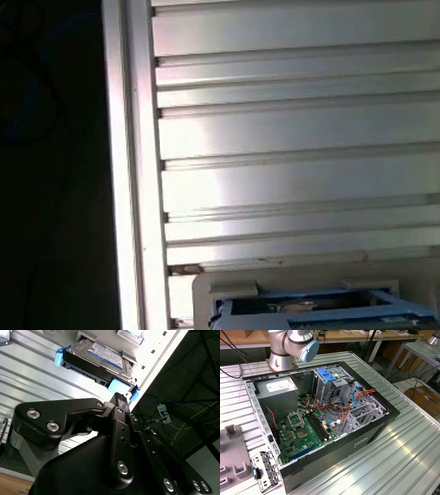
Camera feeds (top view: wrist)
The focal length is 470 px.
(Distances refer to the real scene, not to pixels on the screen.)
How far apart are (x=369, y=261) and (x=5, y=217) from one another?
1071 millimetres

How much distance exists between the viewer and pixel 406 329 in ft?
0.642

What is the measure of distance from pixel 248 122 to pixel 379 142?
0.102 meters

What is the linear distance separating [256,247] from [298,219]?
0.124 feet

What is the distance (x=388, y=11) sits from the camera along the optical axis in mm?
369

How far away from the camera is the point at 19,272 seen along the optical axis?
1182mm

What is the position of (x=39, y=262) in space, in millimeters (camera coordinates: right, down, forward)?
(-446, 244, 1183)

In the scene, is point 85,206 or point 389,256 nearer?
point 389,256

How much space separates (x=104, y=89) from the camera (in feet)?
4.039

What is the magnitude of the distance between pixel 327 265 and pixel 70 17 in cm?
111.5

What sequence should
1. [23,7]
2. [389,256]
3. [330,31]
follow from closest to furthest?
[389,256] → [330,31] → [23,7]

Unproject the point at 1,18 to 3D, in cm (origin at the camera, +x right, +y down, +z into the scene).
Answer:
(-55.4, -37.1, 126.1)

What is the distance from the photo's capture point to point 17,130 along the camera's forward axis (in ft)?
4.017

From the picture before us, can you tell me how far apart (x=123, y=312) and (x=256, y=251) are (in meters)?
0.110

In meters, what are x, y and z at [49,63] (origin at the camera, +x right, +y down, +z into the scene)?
(-0.431, -0.255, 1.244)

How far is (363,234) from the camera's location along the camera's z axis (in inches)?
13.76

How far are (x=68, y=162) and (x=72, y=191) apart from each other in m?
0.073

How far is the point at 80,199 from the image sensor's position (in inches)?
47.21

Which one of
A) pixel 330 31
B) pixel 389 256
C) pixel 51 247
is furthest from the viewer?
pixel 51 247

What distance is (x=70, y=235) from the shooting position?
1189 mm

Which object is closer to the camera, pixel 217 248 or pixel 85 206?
pixel 217 248

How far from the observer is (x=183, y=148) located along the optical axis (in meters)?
0.363

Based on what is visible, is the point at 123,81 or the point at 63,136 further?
the point at 63,136
